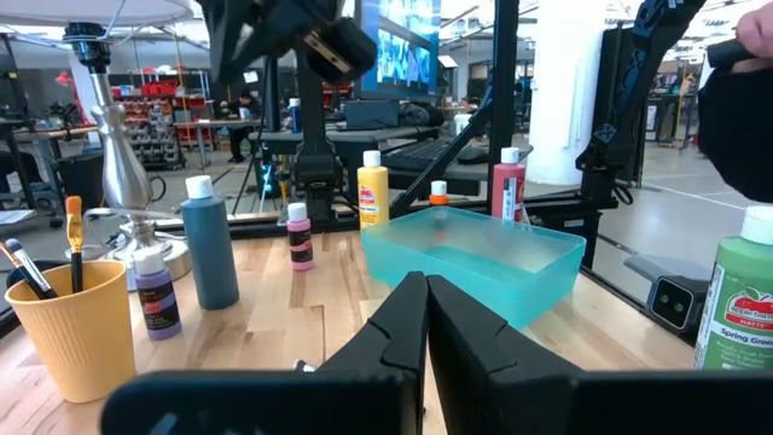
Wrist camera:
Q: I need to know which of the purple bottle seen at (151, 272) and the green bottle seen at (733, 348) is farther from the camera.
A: The purple bottle, I'd say.
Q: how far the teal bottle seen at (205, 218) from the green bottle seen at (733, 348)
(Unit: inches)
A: approx 20.4 inches
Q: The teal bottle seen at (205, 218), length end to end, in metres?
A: Approximately 0.167 metres.
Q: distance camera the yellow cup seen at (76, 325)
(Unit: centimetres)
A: Approximately 32.2 centimetres.
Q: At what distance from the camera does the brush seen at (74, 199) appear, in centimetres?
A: 34.7 centimetres from the camera.
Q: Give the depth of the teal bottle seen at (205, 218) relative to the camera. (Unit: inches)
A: 18.1 inches or so.
